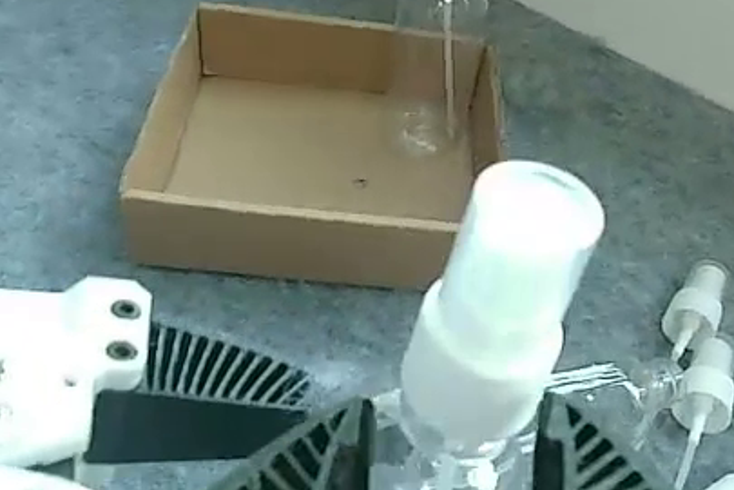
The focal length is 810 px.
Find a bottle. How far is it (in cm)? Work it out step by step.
Location: (443, 0)
Opposite edges: (397, 1), (487, 9)
Span in pixels = √((487 - 397)² + (9 - 1)²) = 90 px
True span ≈ 4.2 cm
Depth = focal length · true span / span in pixels = 810 · 4.2 / 90 = 37.8 cm
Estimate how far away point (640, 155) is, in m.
0.446
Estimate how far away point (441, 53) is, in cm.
38.7
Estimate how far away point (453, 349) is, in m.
0.111
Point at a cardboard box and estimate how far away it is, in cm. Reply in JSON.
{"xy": [265, 171], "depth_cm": 39.4}
